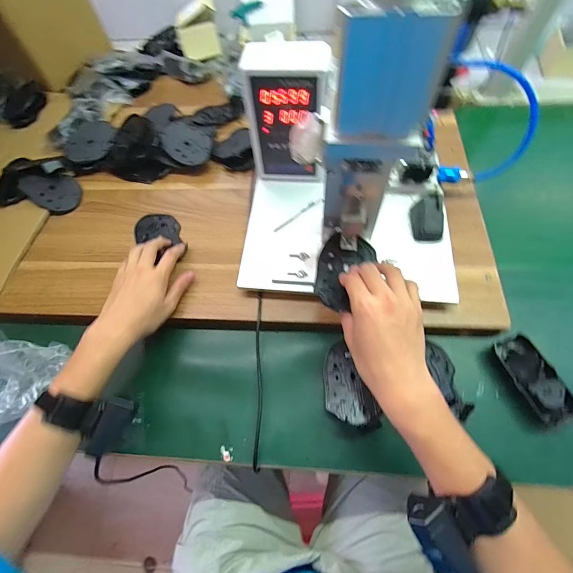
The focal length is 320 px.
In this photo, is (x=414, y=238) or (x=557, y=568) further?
(x=414, y=238)

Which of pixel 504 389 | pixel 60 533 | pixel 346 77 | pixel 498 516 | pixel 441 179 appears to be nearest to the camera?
pixel 346 77

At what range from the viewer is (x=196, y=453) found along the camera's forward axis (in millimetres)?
409

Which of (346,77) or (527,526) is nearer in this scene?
(346,77)

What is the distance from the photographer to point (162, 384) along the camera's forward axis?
45.2cm

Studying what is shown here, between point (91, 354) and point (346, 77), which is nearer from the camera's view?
point (346, 77)

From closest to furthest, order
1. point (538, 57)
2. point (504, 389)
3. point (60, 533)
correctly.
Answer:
point (504, 389), point (538, 57), point (60, 533)

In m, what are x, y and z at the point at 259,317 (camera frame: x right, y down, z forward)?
(-0.039, 0.045, 0.457)

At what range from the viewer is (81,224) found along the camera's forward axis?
55.9 cm

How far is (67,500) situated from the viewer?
1000 mm

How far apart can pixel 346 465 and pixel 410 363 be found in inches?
6.85

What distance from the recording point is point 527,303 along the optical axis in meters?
0.516

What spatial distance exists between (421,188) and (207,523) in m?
0.610

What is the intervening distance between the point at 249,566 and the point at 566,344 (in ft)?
1.816

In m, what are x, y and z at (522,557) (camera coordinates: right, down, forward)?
(0.193, 0.222, 0.261)

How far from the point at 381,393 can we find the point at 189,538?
0.424 metres

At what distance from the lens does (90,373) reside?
0.373 metres

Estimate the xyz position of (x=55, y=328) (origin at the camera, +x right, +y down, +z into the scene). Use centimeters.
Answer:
(-35.6, 6.4, 49.0)

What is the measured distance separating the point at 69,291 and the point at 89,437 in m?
0.242

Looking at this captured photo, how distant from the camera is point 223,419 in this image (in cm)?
42.7

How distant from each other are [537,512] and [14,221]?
1225 millimetres

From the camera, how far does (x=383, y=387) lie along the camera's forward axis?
309mm

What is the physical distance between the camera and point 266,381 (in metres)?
0.450
